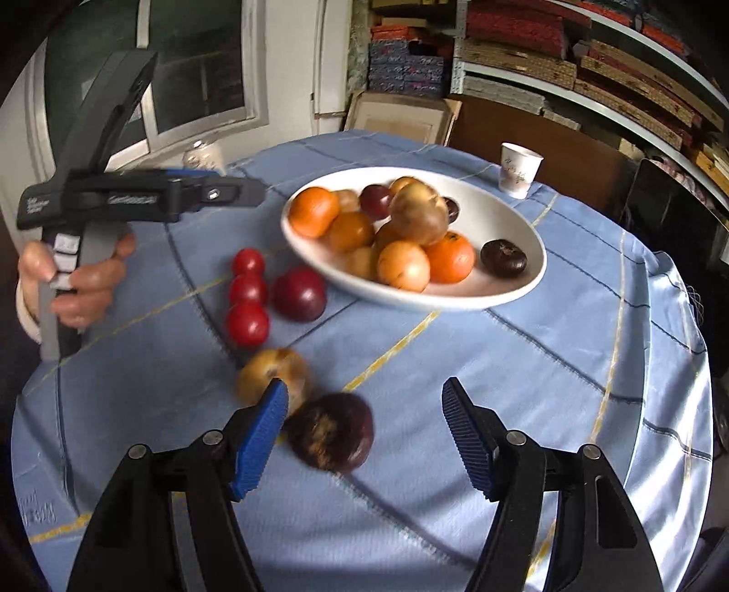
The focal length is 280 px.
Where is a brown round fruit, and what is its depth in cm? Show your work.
Pixel: (403, 266)
Opposite edges: (378, 260), (429, 269)
Size in pixels = sqrt((429 - 378)^2 + (269 - 260)^2) = 52 px
Actual size: about 3.6 cm
Depth = focal length * actual size / size in pixels = 280 * 3.6 / 52 = 19.4 cm
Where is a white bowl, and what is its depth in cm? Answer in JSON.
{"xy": [487, 218], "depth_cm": 30.2}
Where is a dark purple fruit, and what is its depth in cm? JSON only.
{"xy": [330, 432], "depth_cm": 13.0}
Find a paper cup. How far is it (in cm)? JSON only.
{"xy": [520, 163], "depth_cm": 36.0}
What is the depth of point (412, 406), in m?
0.161
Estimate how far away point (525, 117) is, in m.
0.863
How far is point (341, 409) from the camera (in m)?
0.138
